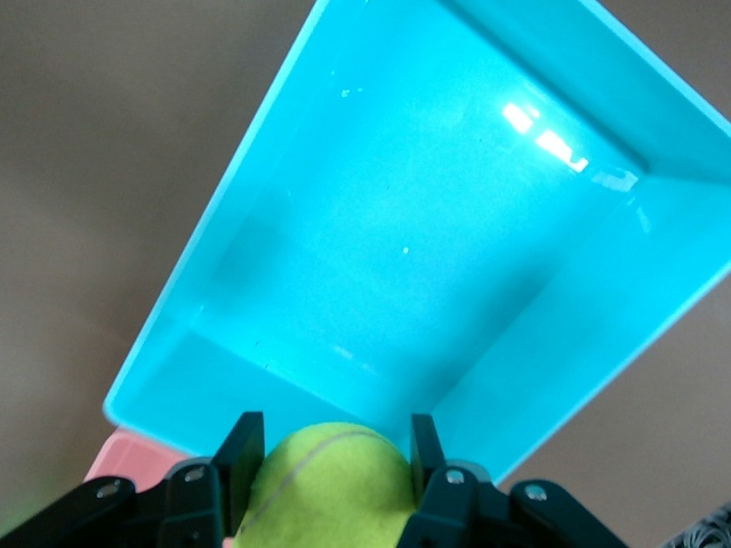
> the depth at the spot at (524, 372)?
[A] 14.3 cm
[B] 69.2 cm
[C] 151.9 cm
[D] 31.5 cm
D
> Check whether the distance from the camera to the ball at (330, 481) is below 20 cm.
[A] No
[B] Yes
B
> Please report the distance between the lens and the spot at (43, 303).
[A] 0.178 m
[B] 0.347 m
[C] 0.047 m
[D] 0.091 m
B
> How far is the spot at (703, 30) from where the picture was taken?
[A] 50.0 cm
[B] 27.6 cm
B
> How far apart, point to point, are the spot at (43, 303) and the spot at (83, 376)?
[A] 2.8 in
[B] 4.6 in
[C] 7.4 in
A
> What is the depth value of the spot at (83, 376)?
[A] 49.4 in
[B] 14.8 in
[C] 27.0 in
B
